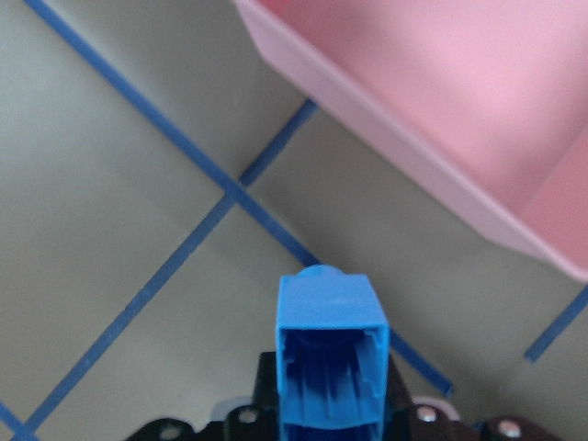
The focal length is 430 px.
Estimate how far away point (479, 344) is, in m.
0.312
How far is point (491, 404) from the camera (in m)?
0.313
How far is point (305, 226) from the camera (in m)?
0.312
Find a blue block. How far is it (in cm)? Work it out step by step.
Pixel: (332, 326)
Edge pixels: (277, 353), (388, 353)
Apparent size = 388 - 277 = 111 px
True size: about 3.3 cm
Distance from the camera = focal length * true size / apparent size = 430 * 3.3 / 111 = 12.8 cm
